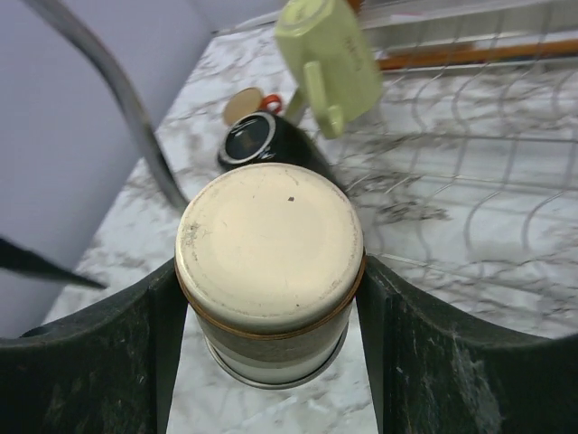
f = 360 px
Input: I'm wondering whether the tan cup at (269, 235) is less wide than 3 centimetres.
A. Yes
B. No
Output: B
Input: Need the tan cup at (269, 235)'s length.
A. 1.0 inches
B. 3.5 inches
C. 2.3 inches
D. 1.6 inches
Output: B
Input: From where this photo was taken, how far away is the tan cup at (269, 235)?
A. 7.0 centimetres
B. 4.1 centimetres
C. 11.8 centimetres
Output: C
